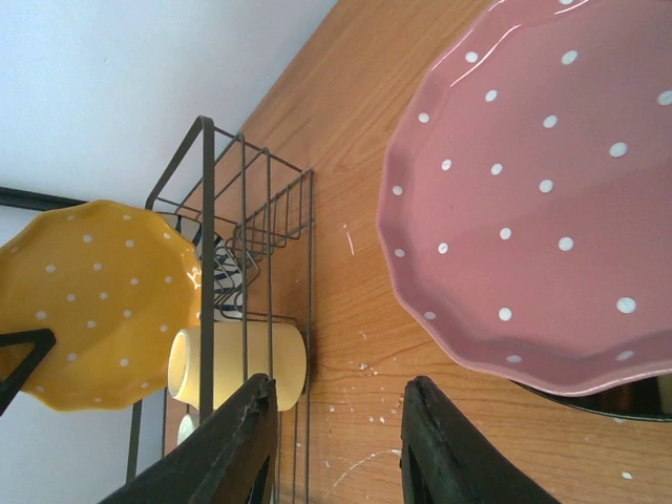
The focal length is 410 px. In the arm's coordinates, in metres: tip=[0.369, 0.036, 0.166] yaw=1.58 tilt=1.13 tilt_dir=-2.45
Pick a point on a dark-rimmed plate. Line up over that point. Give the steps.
Dark-rimmed plate: pixel (620, 397)
Going straight down, the gripper lands at: (577, 382)
Offset right in the picture ≈ 0.008 m
Offset up in the picture ≈ -0.006 m
Picture right, in the arm's axes = (cos(yaw), sin(yaw)) = (cos(1.58), sin(1.58)) = (-0.009, 1.000)
Picture up, in the arm's axes = (-sin(yaw), cos(yaw)) = (-1.000, -0.009)
Move = offset right · picture right + offset up · picture up = 0.008 · (-0.009, 1.000) + (-0.006) · (-1.000, -0.009) = (0.006, 0.008) m
Goal = tip + move = (0.369, 0.036) + (0.006, 0.008) = (0.375, 0.044) m
Length of the move = √(0.006² + 0.008²) = 0.010 m
Lined up already (within 0.02 m)? 0.010 < 0.02, so yes
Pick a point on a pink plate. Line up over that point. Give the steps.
Pink plate: pixel (536, 200)
Going straight down, the gripper lands at: (577, 382)
Offset right in the picture ≈ -0.010 m
Offset up in the picture ≈ 0.084 m
Picture right, in the arm's axes = (cos(yaw), sin(yaw)) = (cos(1.58), sin(1.58)) = (-0.009, 1.000)
Picture up, in the arm's axes = (-sin(yaw), cos(yaw)) = (-1.000, -0.009)
Move = offset right · picture right + offset up · picture up = -0.010 · (-0.009, 1.000) + 0.084 · (-1.000, -0.009) = (-0.084, -0.011) m
Goal = tip + move = (0.369, 0.036) + (-0.084, -0.011) = (0.285, 0.025) m
Length of the move = √((-0.084)² + (-0.011)²) = 0.085 m
Lined up already (within 0.02 m)? 0.085 ≥ 0.02, so no
